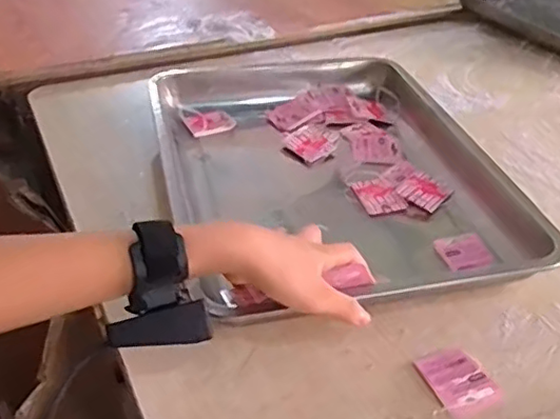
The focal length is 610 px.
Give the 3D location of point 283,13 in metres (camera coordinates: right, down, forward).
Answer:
(0.006, -0.364, 1.136)

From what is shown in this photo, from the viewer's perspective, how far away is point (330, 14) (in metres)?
1.162

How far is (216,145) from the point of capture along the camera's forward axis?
74.9 centimetres

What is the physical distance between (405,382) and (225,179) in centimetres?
30.9

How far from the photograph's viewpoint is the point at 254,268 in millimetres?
423

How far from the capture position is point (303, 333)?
50.9cm

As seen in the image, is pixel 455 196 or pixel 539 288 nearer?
pixel 539 288

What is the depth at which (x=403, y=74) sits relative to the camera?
0.827m

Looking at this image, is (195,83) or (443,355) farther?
(195,83)

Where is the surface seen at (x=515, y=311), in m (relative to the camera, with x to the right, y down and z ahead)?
(0.207, 0.090, 0.541)

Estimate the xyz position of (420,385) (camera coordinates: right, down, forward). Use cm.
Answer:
(10.9, 13.7, 47.5)

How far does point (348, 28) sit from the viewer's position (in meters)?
1.036

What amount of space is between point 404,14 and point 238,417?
84.2cm

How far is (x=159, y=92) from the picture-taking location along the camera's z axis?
0.779m

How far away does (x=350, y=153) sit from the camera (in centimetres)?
72.6

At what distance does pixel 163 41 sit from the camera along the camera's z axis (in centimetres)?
96.2

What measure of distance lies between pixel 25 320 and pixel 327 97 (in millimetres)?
539

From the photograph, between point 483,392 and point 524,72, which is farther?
point 524,72

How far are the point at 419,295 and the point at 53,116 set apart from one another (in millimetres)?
536

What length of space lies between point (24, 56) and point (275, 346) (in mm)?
632

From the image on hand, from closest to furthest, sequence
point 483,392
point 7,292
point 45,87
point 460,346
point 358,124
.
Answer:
1. point 7,292
2. point 483,392
3. point 460,346
4. point 358,124
5. point 45,87

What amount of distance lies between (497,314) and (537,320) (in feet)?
0.113

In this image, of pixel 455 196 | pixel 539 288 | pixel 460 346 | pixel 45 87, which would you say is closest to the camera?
pixel 460 346
